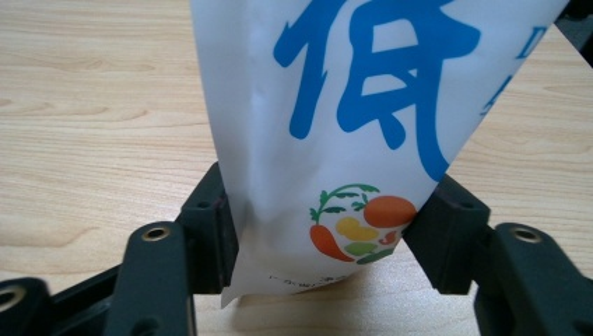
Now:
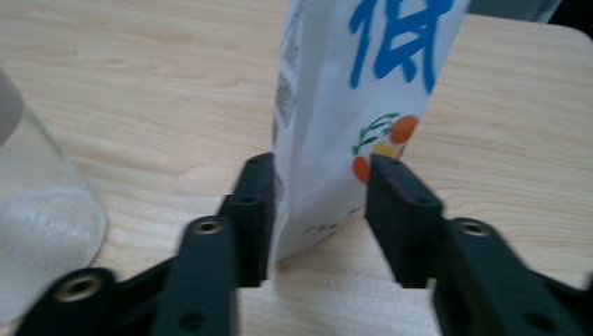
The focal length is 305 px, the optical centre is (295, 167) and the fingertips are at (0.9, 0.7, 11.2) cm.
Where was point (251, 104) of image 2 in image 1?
[161, 138]
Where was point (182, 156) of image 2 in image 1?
[71, 219]
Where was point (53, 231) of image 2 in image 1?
out of view
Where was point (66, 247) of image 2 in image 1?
out of view
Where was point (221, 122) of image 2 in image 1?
[123, 166]
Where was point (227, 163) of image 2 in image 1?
[125, 221]
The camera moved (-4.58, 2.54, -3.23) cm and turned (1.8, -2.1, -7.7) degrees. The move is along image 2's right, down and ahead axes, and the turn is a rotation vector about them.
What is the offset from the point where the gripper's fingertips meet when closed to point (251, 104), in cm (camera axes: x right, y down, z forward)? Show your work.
Match in image 1: (161, 138)
Lens distortion: small
Without the rotation = (161, 138) rotated by (-1.8, 2.1, 7.7) degrees = (179, 131)
Disparity in x = 179 - 251 = -72 px
Pixels from centre = 179 - 295 = -116 px
Depth = (focal length × move right - pixels from centre × move ahead) / disparity = (305 × (-4.58) - (-116) × (-3.23)) / (-72) = (-1396.9 - 374.68) / (-72) = -1771.58 / (-72) = 24.6 cm
Right of the camera = (x - centre x) × depth / focal length = (251 - 295) × 24.6 / 305 = -3.5 cm
Down from the camera = (y - centre y) × depth / focal length = (104 - 167) × 24.6 / 305 = -5.1 cm
From the fingertips = (right, down, depth) - fingertips = (-3.5, -5.1, 24.6) - (0.9, 0.7, 11.2) = (-4.4, -5.8, 13.4) cm
Would the fingertips close on that exact spot? no
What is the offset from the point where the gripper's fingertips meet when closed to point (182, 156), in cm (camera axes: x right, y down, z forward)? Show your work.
Match in image 1: (71, 219)
Lens distortion: small
Without the rotation = (71, 219) rotated by (-1.8, 2.1, 7.7) degrees = (81, 198)
Disparity in x = 81 - 182 = -101 px
Pixels from centre = 81 - 295 = -214 px
Depth = (focal length × move right - pixels from centre × move ahead) / disparity = (305 × (-4.58) - (-214) × (-3.23)) / (-101) = (-1396.9 - 691.22) / (-101) = -2088.12 / (-101) = 20.7 cm
Right of the camera = (x - centre x) × depth / focal length = (182 - 295) × 20.7 / 305 = -7.7 cm
Down from the camera = (y - centre y) × depth / focal length = (156 - 167) × 20.7 / 305 = -0.7 cm
From the fingertips = (right, down, depth) - fingertips = (-7.7, -0.7, 20.7) - (0.9, 0.7, 11.2) = (-8.6, -1.4, 9.5) cm
Would the fingertips close on that exact spot? no
